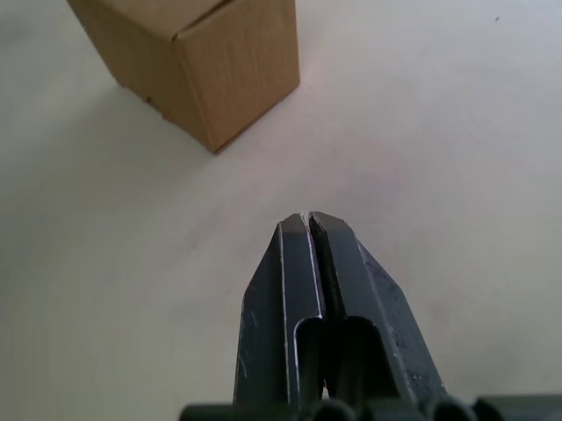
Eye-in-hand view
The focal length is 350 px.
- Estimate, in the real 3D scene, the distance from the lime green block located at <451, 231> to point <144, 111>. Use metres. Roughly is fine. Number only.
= Not in this picture
- At which pixel can you see the box, and how far away, in metres?
= <198, 61>, 0.15 meters
- does point <176, 20> sit further than 0.087 meters away from the lens
Reply YES or NO.
= YES
